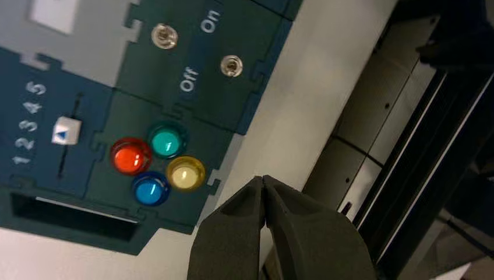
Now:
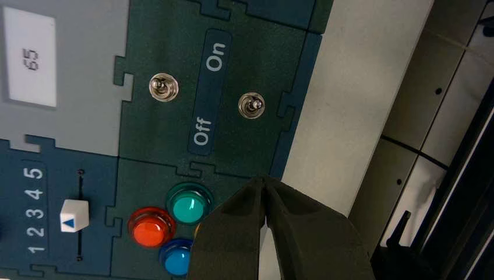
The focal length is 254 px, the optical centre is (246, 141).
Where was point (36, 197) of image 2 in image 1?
[32, 111]
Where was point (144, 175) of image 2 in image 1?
[133, 108]
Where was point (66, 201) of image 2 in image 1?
[61, 117]
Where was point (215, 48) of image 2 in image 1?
[211, 14]
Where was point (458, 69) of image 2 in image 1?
[403, 90]
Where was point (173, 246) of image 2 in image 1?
[146, 177]
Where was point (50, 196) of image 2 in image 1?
[46, 112]
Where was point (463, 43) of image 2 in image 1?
[408, 69]
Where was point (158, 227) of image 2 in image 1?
[137, 156]
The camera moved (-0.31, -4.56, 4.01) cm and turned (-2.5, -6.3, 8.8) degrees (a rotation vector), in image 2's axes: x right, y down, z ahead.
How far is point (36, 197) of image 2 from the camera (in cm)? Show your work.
In image 1: (32, 111)
Lens distortion: small
With the camera's turn undone = (32, 111) rotated by (2.5, 6.3, -8.8) degrees = (73, 131)
Shift in y = 131 - 197 = -66 px
Pixels from centre = 131 - 141 = -10 px
Depth = (focal length * move down - pixels from centre * move ahead) / shift = (254 * (-4.56) - (-10) * 4.01) / (-66) = (-1158.24 - (-40.1)) / (-66) = -1118.14 / (-66) = 16.9 cm
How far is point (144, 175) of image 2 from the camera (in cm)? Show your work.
In image 1: (133, 108)
Lens distortion: small
With the camera's turn undone = (133, 108) rotated by (2.5, 6.3, -8.8) degrees = (160, 113)
Shift in y = 113 - 175 = -62 px
Pixels from centre = 113 - 141 = -28 px
Depth = (focal length * move down - pixels from centre * move ahead) / shift = (254 * (-4.56) - (-28) * 4.01) / (-62) = (-1158.24 - (-112.28)) / (-62) = -1045.96 / (-62) = 16.9 cm
